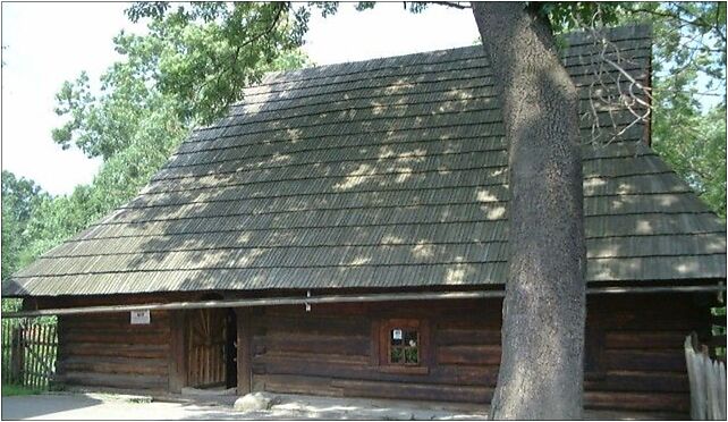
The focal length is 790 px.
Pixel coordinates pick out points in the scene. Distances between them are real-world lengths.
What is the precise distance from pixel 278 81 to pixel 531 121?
399 inches

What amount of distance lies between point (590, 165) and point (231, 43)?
7191mm

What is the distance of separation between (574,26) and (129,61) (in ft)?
96.8

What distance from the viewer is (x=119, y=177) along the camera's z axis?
96.7 ft

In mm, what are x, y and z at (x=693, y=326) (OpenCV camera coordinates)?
(4135, 1445, 9891)

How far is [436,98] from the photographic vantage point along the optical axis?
1402 cm

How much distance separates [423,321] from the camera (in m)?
11.2

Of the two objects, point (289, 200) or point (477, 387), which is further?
point (289, 200)

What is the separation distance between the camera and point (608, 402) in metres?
10.3

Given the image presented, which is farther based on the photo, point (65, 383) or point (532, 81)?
point (65, 383)

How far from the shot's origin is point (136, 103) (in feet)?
116

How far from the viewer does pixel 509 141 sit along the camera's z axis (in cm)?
771

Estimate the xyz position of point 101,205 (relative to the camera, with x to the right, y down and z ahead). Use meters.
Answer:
(-10.14, -0.20, 30.42)

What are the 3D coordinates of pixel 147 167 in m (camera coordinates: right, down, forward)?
(-8.08, -1.63, 29.48)

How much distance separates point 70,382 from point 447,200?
7.35 metres

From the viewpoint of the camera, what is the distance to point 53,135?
119 ft

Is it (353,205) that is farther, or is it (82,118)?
(82,118)

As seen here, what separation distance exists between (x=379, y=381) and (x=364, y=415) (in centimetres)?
83

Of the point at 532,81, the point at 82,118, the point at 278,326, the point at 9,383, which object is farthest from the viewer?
the point at 82,118

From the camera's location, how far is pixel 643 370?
1014cm

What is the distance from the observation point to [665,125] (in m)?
20.0

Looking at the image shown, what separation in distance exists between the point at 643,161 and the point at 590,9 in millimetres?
3059

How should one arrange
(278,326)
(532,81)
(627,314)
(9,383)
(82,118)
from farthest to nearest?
(82,118) > (9,383) > (278,326) > (627,314) > (532,81)
